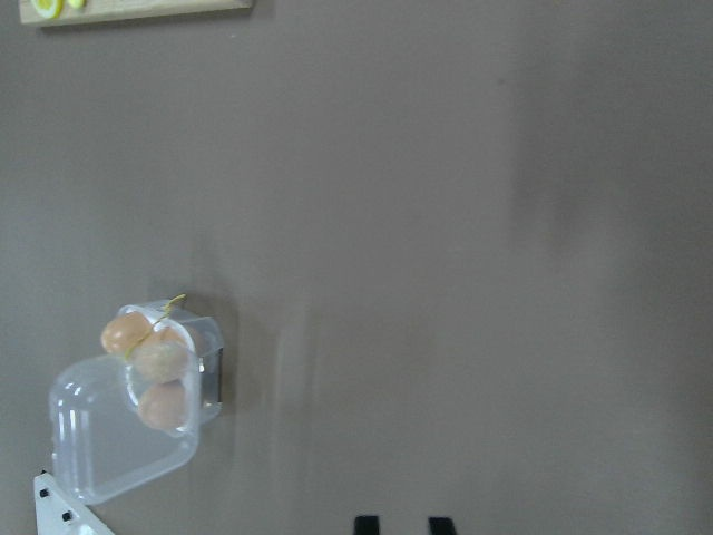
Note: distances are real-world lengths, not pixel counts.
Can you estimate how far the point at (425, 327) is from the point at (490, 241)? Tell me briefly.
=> Somewhere around 6.9 centimeters.
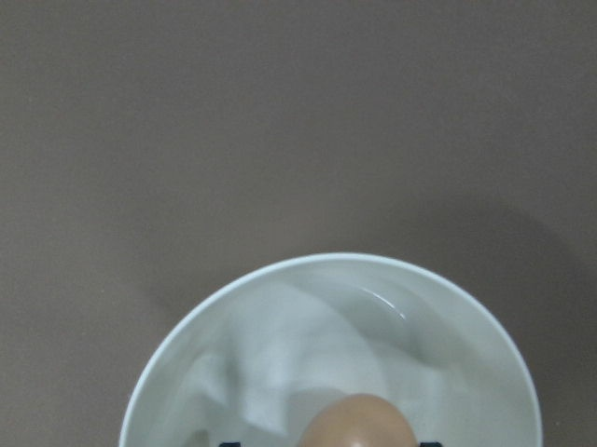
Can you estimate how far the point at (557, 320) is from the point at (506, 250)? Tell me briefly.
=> Somewhere around 3.5 centimeters.
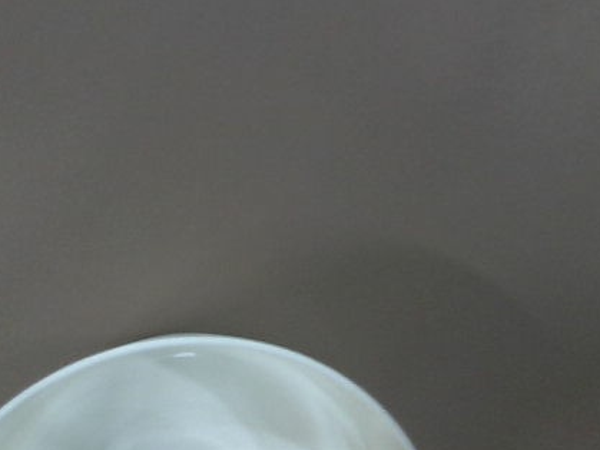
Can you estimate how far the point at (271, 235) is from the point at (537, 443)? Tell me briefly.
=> Somewhere around 10.0 centimeters.
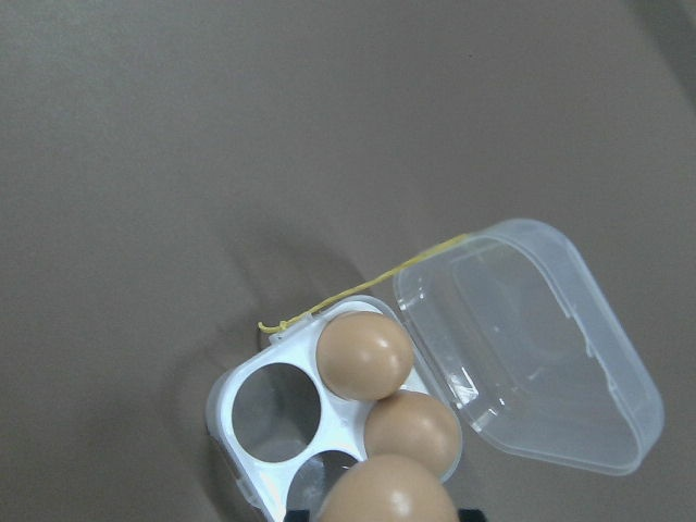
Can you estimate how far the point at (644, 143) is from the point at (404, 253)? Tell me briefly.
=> Somewhere around 29.6 centimeters.
